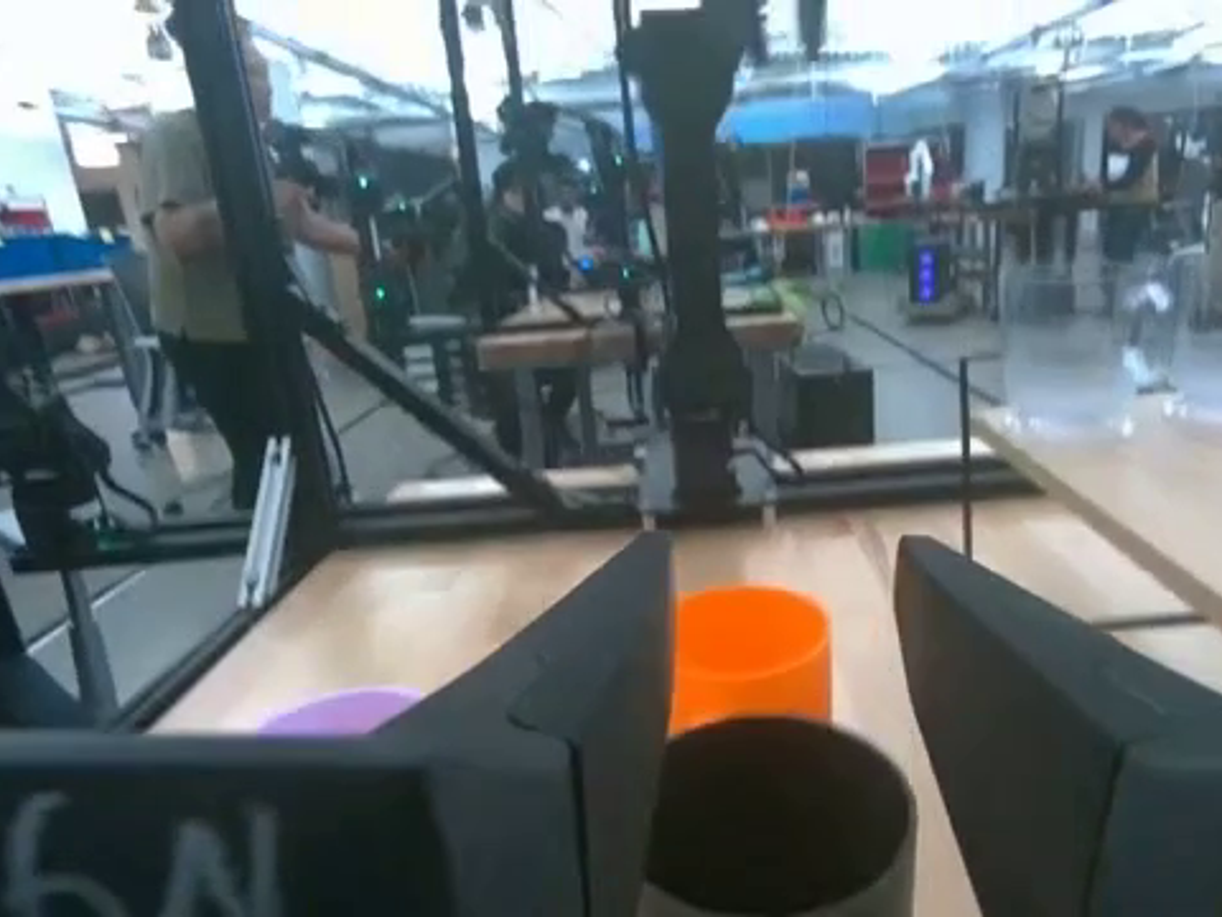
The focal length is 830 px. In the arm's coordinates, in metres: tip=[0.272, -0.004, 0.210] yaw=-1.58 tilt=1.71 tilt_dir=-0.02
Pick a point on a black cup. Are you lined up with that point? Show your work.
Black cup: pixel (767, 813)
Going straight down, the gripper lands: below the picture
Gap right in the picture ≈ 0.000 m
Gap up in the picture ≈ 0.111 m
Picture right, in the arm's axes = (cos(yaw), sin(yaw)) = (cos(-1.58), sin(-1.58)) = (-0.009, -1.000)
Picture up, in the arm's axes = (-sin(yaw), cos(yaw)) = (1.000, -0.009)
Move = gap right × picture right + gap up × picture up = 0.000 × (-0.009, -1.000) + 0.111 × (1.000, -0.009) = (0.111, -0.001) m
New position = tip + move = (0.272, -0.004) + (0.111, -0.001) = (0.383, -0.005) m
Distance to move = √(0.111² + (-0.001)²) = 0.111 m
Lined up (within 0.02 m)? 0.111 ≥ 0.02, so no
